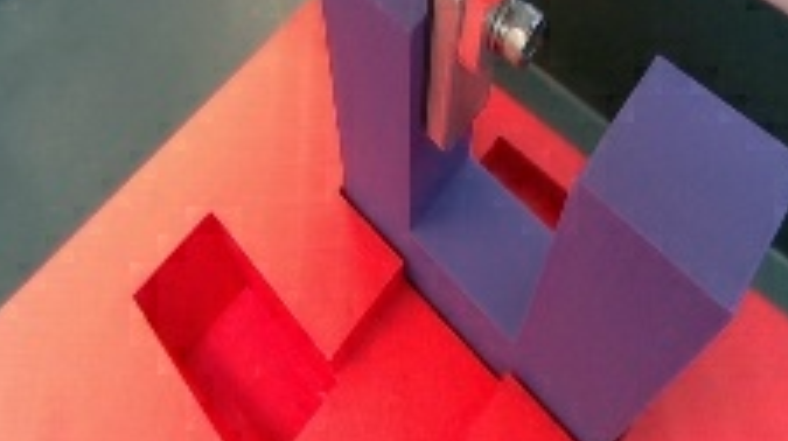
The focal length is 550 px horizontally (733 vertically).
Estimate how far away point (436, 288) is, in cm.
17.8
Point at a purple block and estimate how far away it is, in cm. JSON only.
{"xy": [674, 218], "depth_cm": 9.6}
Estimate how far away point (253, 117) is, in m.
0.210
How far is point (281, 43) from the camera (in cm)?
22.5
